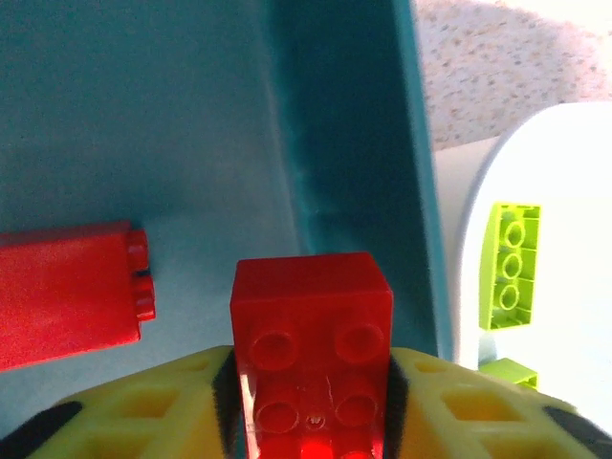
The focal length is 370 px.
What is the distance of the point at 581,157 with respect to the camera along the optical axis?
0.18 metres

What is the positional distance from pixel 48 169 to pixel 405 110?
11.2 cm

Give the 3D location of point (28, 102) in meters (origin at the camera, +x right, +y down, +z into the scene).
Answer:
(-0.087, -0.039, 0.115)

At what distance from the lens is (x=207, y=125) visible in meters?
0.14

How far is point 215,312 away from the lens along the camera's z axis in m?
0.14

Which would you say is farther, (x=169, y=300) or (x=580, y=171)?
(x=580, y=171)

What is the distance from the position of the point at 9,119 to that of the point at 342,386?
125 mm

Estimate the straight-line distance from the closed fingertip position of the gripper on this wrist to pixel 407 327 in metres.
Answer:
0.04

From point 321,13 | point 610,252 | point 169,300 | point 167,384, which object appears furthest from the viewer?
point 610,252

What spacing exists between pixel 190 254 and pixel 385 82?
90mm

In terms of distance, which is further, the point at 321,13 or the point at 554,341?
the point at 554,341

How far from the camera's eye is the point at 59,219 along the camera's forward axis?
122 mm

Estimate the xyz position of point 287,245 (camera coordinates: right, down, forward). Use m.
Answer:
(-0.008, 0.007, 0.152)

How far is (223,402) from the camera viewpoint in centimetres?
7.3

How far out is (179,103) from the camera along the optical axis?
0.13 metres

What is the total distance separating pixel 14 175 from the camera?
11.6cm

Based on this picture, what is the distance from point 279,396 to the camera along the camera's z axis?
7.7cm

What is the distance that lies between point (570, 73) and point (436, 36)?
100mm

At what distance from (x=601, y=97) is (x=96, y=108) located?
0.905 feet

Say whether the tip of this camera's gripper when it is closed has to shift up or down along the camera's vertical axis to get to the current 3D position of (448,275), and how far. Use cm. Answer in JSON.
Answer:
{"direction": "up", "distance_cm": 2.1}

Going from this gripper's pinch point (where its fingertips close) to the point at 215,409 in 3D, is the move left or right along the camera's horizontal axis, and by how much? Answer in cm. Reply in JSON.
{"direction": "left", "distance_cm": 1.8}

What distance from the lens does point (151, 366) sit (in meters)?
0.14

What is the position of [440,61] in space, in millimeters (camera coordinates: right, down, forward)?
(64, -80, 176)

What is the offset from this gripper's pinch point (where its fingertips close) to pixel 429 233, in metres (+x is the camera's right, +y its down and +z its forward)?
(0.032, -0.033, 0.007)

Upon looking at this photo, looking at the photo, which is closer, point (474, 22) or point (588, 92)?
point (474, 22)

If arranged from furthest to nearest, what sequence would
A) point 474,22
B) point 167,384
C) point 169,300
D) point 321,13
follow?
point 474,22
point 169,300
point 321,13
point 167,384

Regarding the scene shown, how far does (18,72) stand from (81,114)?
20 mm
